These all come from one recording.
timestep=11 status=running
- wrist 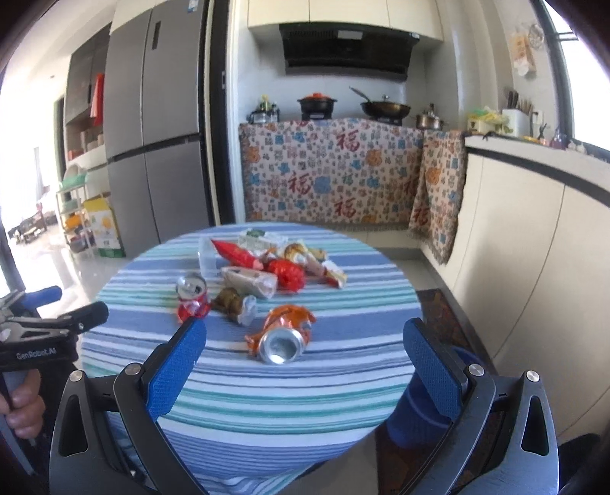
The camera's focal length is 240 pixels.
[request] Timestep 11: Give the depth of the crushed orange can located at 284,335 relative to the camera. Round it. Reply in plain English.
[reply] Looks like 27 cm.
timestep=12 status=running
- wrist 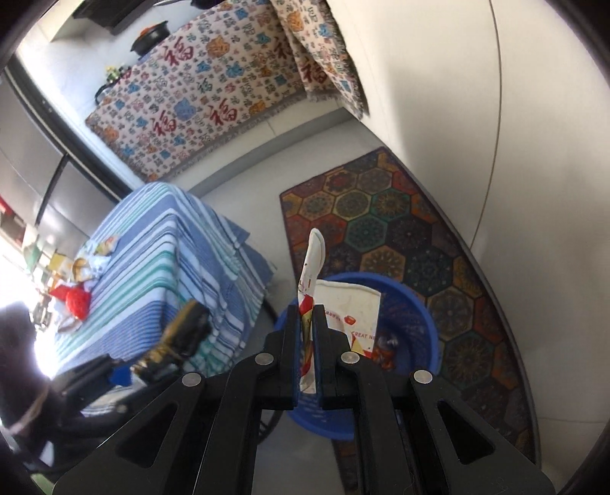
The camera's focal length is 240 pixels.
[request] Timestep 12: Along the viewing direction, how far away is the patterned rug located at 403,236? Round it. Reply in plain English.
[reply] I'd estimate 64 cm.
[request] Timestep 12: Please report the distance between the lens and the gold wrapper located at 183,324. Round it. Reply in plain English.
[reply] I'd estimate 12 cm.
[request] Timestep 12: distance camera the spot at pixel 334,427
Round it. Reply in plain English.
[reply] Approximately 26 cm.
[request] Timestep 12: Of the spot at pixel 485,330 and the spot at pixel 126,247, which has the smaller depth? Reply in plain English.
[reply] The spot at pixel 126,247 sits closer.
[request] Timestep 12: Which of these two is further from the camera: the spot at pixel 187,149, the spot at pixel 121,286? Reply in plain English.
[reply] The spot at pixel 187,149.
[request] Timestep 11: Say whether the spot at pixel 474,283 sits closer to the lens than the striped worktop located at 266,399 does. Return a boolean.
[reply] False
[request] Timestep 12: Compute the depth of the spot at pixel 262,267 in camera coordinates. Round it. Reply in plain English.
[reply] I'd say 63 cm.
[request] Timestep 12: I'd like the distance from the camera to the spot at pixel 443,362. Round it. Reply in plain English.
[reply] It's 44 cm away.
